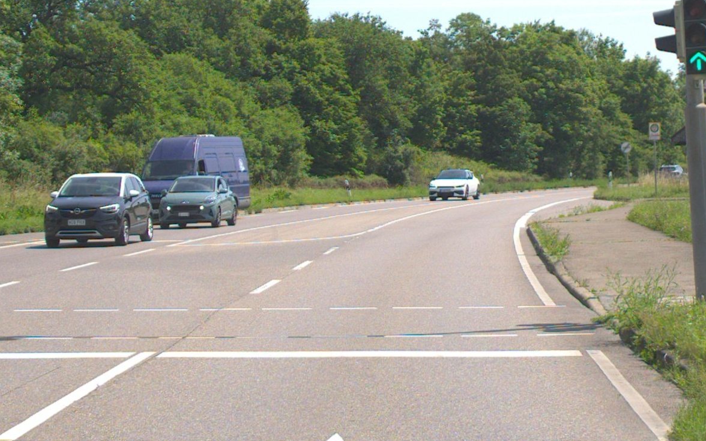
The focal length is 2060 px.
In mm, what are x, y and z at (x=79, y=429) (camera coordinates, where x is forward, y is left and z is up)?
(12128, 1608, -1224)

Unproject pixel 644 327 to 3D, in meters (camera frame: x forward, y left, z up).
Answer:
(17.85, -2.53, -0.93)

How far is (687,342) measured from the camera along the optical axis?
15.7m

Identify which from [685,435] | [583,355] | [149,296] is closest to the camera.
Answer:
[685,435]

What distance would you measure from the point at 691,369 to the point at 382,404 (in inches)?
98.0

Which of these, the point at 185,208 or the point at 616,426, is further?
the point at 185,208

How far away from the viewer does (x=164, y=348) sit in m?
17.4

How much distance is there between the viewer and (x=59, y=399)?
1375 centimetres

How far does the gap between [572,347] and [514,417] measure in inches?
193

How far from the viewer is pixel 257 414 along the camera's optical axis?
42.6 ft

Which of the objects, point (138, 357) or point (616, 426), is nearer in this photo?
point (616, 426)

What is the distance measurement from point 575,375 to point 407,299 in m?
9.12

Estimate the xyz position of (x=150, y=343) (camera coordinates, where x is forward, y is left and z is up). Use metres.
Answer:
(18.23, 1.79, -1.08)

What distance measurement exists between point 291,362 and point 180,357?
106 centimetres

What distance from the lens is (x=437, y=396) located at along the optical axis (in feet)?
45.4

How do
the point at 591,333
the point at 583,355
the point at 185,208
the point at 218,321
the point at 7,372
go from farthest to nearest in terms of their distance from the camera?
1. the point at 185,208
2. the point at 218,321
3. the point at 591,333
4. the point at 583,355
5. the point at 7,372

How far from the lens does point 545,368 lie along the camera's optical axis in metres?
15.8

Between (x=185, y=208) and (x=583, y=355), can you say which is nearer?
(x=583, y=355)

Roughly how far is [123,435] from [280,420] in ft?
3.75

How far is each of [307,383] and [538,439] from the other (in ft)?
10.8

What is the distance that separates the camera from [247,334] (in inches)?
751

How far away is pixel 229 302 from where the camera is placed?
2390cm

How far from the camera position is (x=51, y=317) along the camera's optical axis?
21.6 meters
